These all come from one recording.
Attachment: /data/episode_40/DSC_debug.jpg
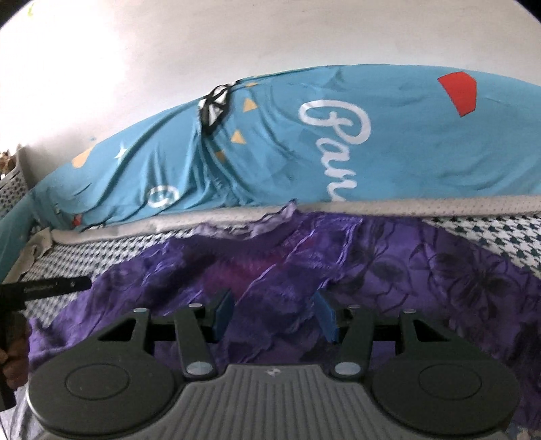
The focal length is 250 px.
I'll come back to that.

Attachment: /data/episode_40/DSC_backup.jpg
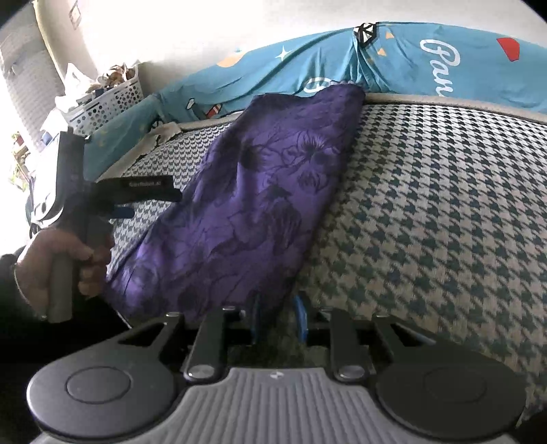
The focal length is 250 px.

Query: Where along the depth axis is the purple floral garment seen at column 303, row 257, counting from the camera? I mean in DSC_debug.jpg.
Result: 227 millimetres
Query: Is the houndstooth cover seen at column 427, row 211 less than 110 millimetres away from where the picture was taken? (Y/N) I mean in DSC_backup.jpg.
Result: N
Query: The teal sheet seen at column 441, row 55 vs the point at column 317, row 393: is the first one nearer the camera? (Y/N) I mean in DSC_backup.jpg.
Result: N
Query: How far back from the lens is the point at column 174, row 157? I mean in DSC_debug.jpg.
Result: 354 millimetres
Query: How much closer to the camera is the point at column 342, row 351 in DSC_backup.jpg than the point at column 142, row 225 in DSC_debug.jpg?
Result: 351 millimetres
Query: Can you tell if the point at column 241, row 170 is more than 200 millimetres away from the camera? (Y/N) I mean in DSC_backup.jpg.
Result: Y
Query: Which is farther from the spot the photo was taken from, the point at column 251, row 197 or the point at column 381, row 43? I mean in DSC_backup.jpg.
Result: the point at column 381, row 43
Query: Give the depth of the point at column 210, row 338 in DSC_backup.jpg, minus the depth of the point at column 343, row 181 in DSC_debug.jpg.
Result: -219 millimetres
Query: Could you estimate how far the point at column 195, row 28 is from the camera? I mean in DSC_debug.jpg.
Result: 291 millimetres
